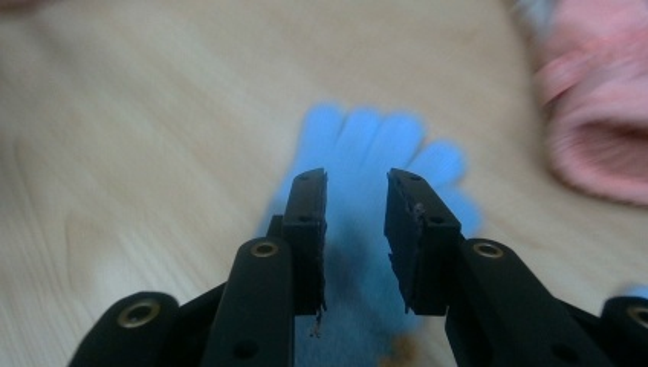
sensor-to-blue glove at <375, 141> distance (centimeters) ... 16
estimated depth of the surface at <23, 168> (centimeters) ... 15
the surface at <158, 285> camera distance (centimeters) ... 13
the surface at <35, 64> observed depth (centimeters) ... 19
